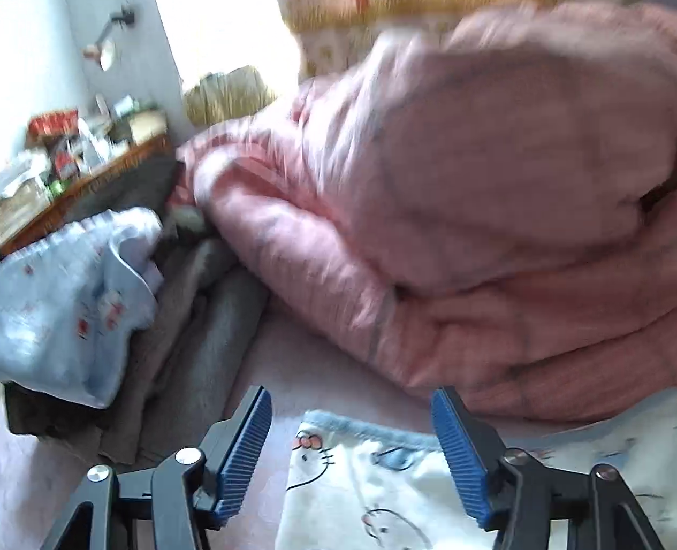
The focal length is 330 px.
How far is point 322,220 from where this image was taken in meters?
0.28

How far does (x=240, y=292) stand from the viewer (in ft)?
0.99

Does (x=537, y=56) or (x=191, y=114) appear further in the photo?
(x=191, y=114)

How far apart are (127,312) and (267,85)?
1.16m

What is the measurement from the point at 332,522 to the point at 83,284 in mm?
187

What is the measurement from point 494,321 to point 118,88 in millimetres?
1820

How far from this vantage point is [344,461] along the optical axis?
0.530ft

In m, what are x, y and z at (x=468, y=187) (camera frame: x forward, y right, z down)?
(0.158, 0.067, -0.047)

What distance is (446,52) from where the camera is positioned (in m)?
0.14

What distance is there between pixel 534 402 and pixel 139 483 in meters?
0.21

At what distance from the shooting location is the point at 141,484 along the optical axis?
59 mm

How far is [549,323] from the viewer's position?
168 millimetres

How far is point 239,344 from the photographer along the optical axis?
0.903ft

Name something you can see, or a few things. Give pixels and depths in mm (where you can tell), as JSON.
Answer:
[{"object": "bunched pink duvet", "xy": [512, 213], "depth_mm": 154}, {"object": "cluttered side table", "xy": [57, 160]}]

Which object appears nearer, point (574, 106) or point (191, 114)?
point (574, 106)

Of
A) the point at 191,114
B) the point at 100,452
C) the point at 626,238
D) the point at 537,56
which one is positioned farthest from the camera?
the point at 191,114

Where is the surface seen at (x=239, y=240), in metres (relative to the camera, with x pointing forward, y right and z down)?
(0.279, -0.087, -0.031)

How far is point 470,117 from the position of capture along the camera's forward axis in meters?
0.14
